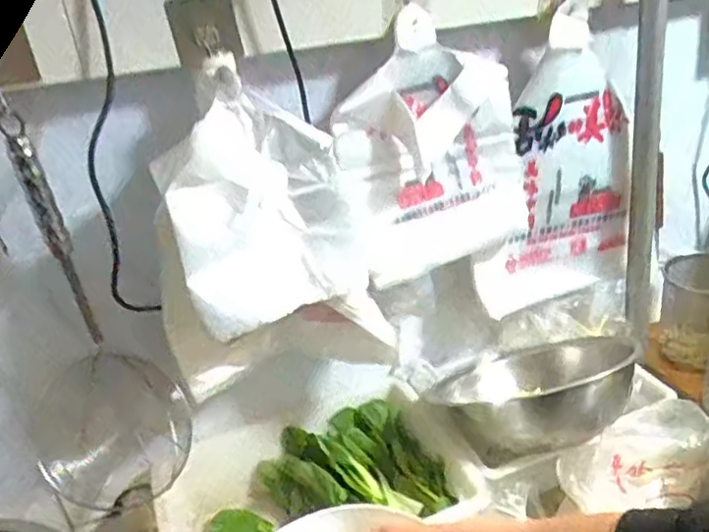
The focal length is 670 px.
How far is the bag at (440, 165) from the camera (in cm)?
82.2
